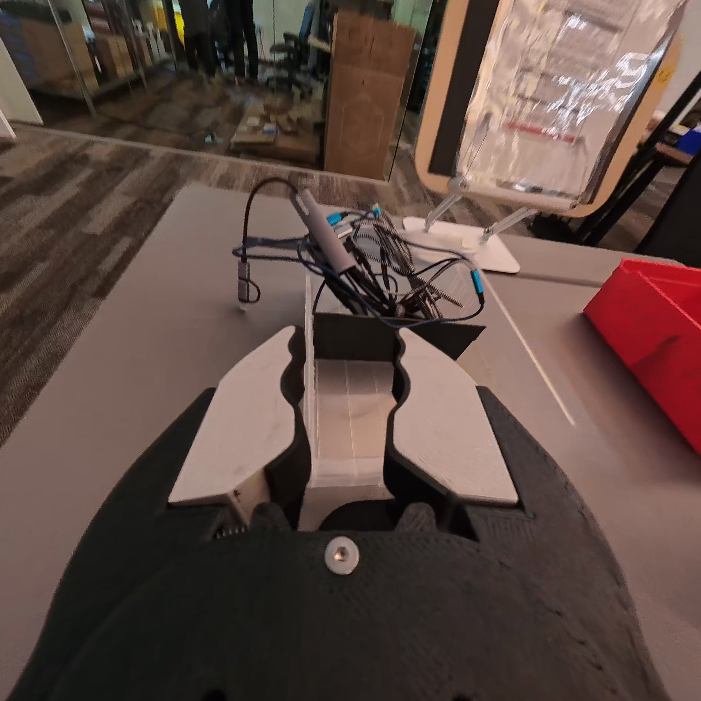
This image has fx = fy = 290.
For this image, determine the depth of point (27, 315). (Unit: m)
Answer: The depth is 1.166 m.
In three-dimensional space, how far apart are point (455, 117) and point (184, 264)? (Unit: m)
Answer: About 0.431 m apart.
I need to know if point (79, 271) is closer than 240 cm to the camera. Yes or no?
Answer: Yes
